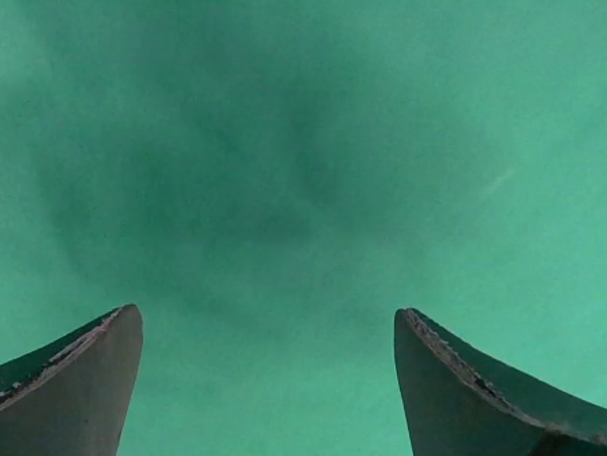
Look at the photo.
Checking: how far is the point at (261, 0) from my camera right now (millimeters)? 135 millimeters
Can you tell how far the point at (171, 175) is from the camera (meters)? 0.151 meters
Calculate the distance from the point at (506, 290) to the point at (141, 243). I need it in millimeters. 123 millimeters
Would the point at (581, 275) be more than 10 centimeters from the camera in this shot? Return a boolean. true
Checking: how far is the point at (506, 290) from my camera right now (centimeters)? 18.6 centimeters
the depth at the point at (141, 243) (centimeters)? 15.9 centimeters
